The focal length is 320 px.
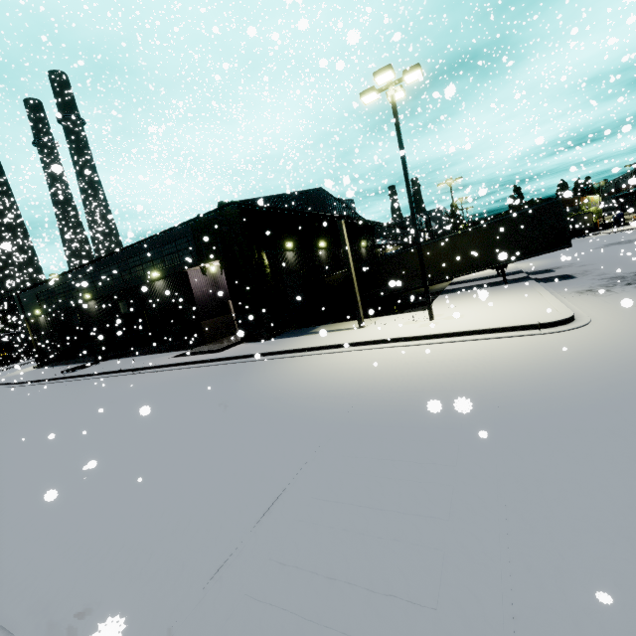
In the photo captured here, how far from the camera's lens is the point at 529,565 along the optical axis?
3.02 m

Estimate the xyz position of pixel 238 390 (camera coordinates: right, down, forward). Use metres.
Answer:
(-2.72, 2.45, 10.80)

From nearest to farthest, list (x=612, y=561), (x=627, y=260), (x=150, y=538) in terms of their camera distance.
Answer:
(x=612, y=561) → (x=150, y=538) → (x=627, y=260)

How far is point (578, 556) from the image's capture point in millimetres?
2994

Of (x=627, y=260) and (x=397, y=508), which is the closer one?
(x=397, y=508)

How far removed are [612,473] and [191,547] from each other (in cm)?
539

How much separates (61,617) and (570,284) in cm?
2108

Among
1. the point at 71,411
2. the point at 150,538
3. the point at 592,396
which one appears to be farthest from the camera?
the point at 71,411

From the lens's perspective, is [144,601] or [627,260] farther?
[627,260]

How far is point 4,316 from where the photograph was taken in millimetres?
59625

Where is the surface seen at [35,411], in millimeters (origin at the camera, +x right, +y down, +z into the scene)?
(-12752, 4236, 14344)

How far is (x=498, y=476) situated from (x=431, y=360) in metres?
5.40

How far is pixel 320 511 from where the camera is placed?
4.34m

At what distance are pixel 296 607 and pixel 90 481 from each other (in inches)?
226

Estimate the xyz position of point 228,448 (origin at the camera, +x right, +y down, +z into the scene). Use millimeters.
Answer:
(-1903, 2766, 6730)

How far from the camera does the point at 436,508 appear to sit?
12.9ft

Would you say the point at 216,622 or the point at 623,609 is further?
the point at 216,622

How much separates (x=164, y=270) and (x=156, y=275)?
32.5 inches

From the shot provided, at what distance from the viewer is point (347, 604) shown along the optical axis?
9.95 ft

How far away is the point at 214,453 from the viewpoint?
21.8ft

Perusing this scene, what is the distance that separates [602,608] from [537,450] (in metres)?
2.24

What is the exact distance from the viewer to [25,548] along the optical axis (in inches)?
194

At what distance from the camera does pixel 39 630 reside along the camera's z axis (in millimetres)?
3475
